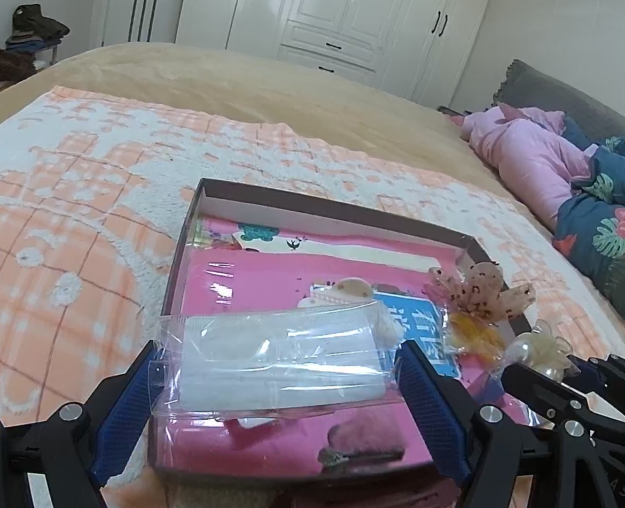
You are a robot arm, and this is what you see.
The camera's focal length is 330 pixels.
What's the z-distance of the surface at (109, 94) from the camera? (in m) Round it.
0.47 meters
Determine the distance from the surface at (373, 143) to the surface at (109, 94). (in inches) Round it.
21 inches
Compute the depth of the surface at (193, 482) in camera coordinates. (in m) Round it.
0.12 meters
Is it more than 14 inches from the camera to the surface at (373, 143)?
yep
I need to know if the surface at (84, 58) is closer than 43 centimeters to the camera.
nope
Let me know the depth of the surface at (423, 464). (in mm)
134 millimeters
